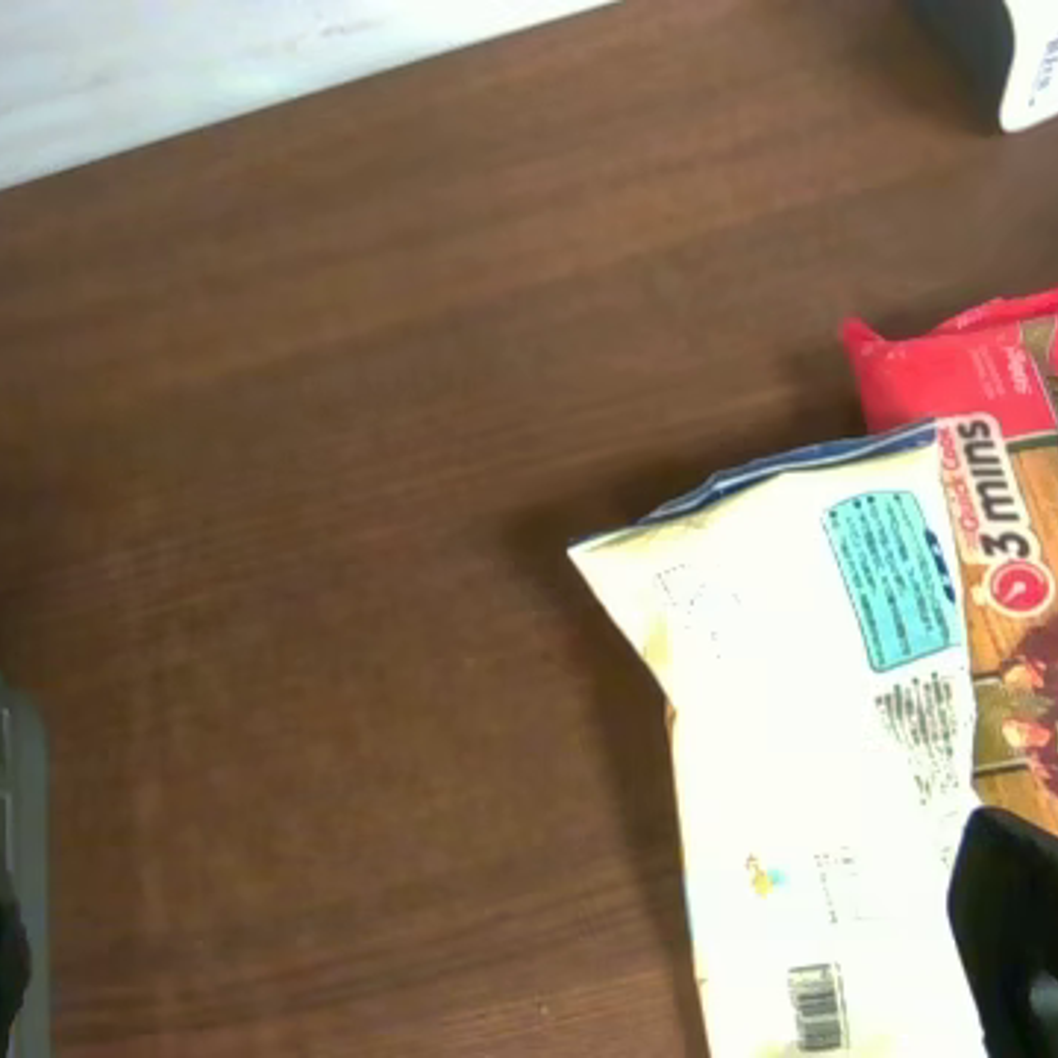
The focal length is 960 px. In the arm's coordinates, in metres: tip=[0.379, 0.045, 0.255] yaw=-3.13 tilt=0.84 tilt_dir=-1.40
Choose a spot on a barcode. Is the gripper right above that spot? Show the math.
Barcode: pixel (815, 985)
Where the gripper would land: (605, 895)
Error right in the image: about 0.067 m
Error up in the image: about -0.028 m
Image right, in the arm's axes = (cos(yaw), sin(yaw)) = (cos(-3.13), sin(-3.13)) = (-1.000, -0.012)
Image up, in the arm's axes = (-sin(yaw), cos(yaw)) = (0.012, -1.000)
Move = error right * image right + error up * image up = 0.067 * (-1.000, -0.012) + (-0.028) * (0.012, -1.000) = (-0.067, 0.027) m
Target = tip + move = (0.379, 0.045) + (-0.067, 0.027) = (0.312, 0.072) m
Distance to move = sqrt((-0.067)^2 + 0.027^2) = 0.072 m
Lined up (within 0.02 m)? 0.072 >= 0.02, so no
